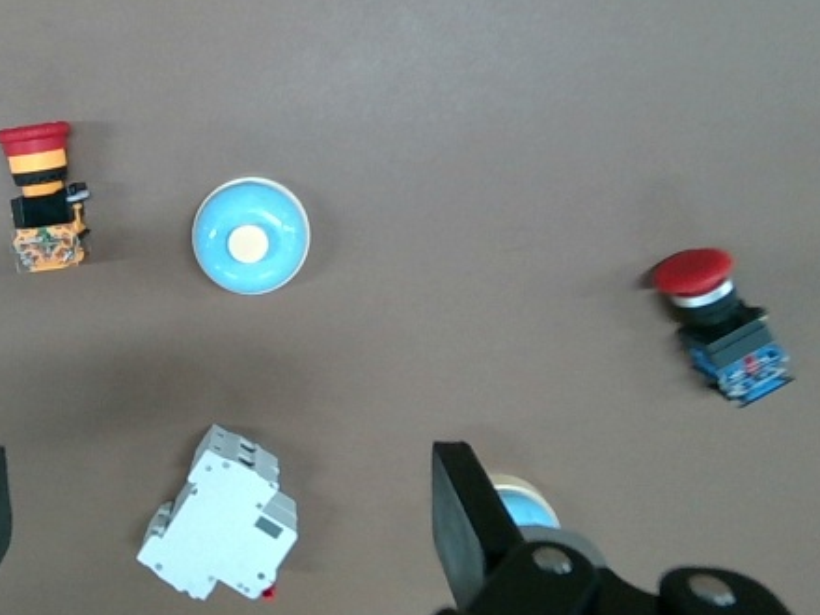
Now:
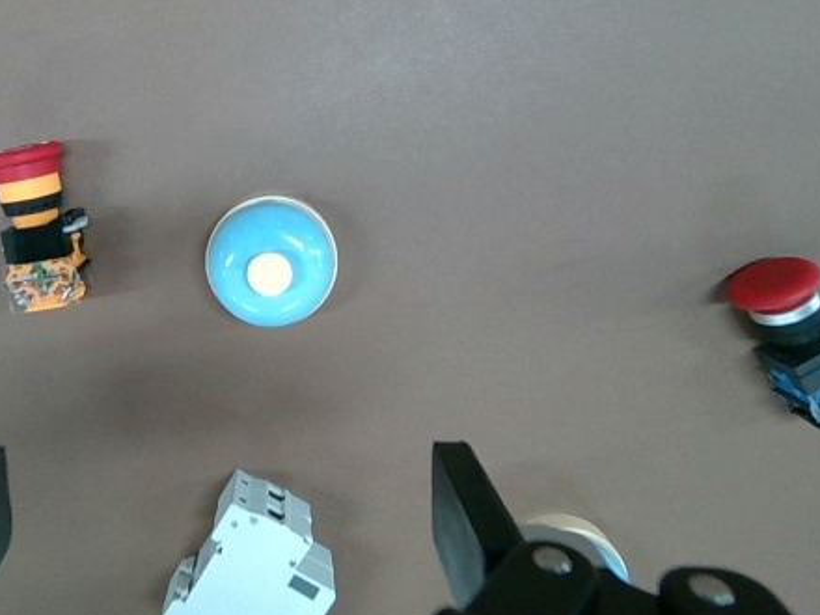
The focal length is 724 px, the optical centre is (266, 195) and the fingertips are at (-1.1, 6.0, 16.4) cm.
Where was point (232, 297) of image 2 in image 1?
[214, 265]
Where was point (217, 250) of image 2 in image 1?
[202, 223]
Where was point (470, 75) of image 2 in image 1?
[433, 77]
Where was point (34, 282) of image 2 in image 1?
[39, 245]
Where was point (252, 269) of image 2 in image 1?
[233, 240]
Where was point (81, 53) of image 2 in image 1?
[89, 44]
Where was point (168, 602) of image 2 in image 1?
[146, 539]
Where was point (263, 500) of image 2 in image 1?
[235, 450]
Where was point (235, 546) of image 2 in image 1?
[209, 488]
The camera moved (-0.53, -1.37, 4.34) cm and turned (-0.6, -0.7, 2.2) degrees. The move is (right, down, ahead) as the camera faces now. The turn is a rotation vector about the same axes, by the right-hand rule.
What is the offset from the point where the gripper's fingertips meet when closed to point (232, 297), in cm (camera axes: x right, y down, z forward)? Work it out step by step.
In image 1: (214, 265)
Lens distortion: small
Without the rotation = (214, 265) rotated by (0.6, 0.7, -2.2) degrees = (226, 259)
Shift in y = 259 - 297 = -38 px
Pixels from centre = 259 - 195 = 64 px
Depth = (focal length * move down - pixels from centre * move ahead) / shift = (724 * (-1.37) - 64 * 4.34) / (-38) = (-991.88 - 277.76) / (-38) = -1269.64 / (-38) = 33.4 cm
Right of the camera = (x - centre x) * depth / focal length = (232 - 266) * 33.4 / 724 = -1.6 cm
Down from the camera = (y - centre y) * depth / focal length = (297 - 195) * 33.4 / 724 = 4.7 cm
From the fingertips = (right, down, depth) - fingertips = (-1.6, 4.7, 33.4) - (-1.1, 6.0, 16.4) = (-0.5, -1.3, 17.0) cm
Would the fingertips close on that exact spot? no
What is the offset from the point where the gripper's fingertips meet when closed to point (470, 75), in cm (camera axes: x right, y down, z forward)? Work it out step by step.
In image 1: (433, 77)
Lens distortion: small
Without the rotation = (433, 77) rotated by (0.6, 0.7, -2.2) degrees = (438, 62)
Shift in x = 438 - 470 = -32 px
Pixels from centre = 438 - 266 = 172 px
Depth = (focal length * move right - pixels from centre * move ahead) / shift = (724 * (-0.53) - 172 * 4.34) / (-32) = (-383.72 - 746.48) / (-32) = -1130.2 / (-32) = 35.3 cm
Right of the camera = (x - centre x) * depth / focal length = (470 - 266) * 35.3 / 724 = 9.9 cm
Down from the camera = (y - centre y) * depth / focal length = (75 - 195) * 35.3 / 724 = -5.9 cm
From the fingertips = (right, down, depth) - fingertips = (9.9, -5.9, 35.3) - (-1.1, 6.0, 16.4) = (11.0, -11.9, 18.9) cm
Would the fingertips close on that exact spot? no
